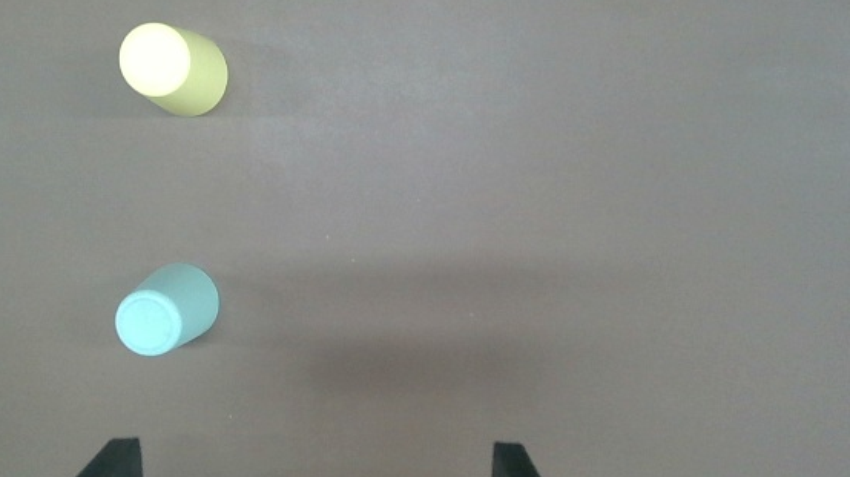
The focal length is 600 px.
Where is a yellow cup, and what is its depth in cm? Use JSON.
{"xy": [172, 65], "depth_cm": 46.1}
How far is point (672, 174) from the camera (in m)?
0.543
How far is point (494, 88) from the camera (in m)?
0.538
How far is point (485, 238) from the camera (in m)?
0.556
